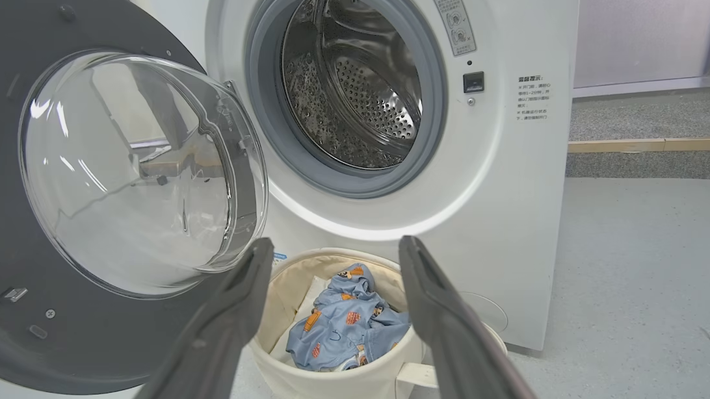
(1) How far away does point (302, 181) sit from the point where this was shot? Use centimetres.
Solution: 58.4
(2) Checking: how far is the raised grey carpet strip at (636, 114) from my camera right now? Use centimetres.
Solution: 90.0
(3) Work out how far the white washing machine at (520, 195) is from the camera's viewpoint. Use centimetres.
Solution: 38.7
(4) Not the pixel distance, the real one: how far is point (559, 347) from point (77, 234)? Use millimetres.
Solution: 682
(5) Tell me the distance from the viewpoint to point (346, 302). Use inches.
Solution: 18.5
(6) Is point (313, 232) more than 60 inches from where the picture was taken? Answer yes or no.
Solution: no
